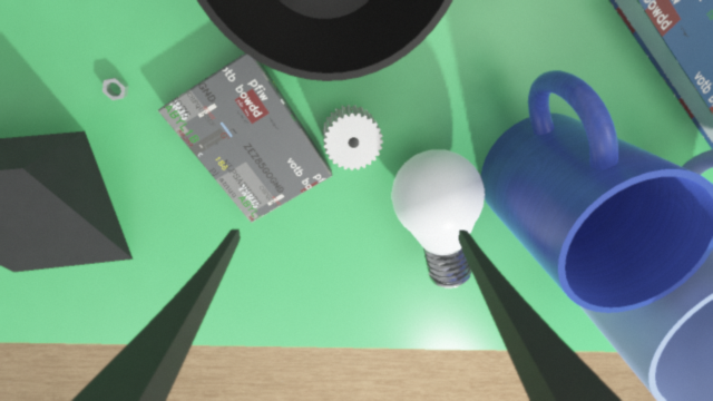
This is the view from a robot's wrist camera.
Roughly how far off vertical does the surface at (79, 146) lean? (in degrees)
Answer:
About 0 deg
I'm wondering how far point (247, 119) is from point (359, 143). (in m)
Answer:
About 0.058 metres
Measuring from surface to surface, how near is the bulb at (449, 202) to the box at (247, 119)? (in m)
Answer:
About 0.034 metres
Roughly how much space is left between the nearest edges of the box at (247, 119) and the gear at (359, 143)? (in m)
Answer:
About 0.005 metres
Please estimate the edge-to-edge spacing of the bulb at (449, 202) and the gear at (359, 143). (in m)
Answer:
About 0.015 metres
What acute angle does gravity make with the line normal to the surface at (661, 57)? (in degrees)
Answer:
About 89 deg
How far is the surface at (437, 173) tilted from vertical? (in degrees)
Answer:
About 35 deg
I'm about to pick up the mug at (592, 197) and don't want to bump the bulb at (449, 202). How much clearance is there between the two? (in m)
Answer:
About 0.010 metres
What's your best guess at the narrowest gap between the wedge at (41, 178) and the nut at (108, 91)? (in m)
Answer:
About 0.026 metres
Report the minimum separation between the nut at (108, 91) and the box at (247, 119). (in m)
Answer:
About 0.017 metres
